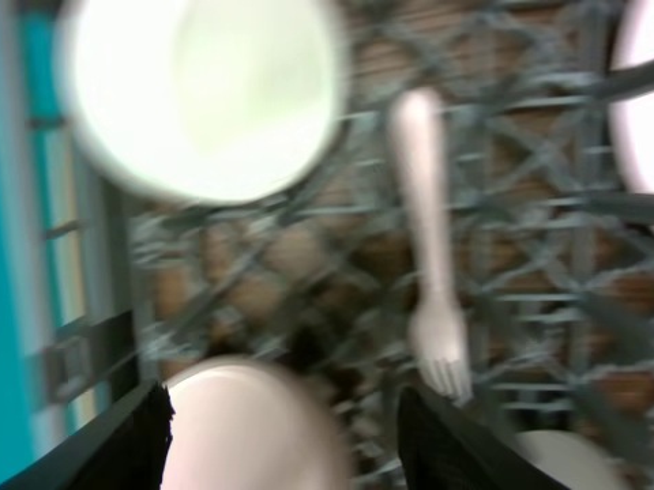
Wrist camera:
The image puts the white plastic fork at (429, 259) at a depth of 0.249 metres.
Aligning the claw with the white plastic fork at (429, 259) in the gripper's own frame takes 0.082 metres to the right and 0.040 metres down.
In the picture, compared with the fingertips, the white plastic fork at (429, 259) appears higher.
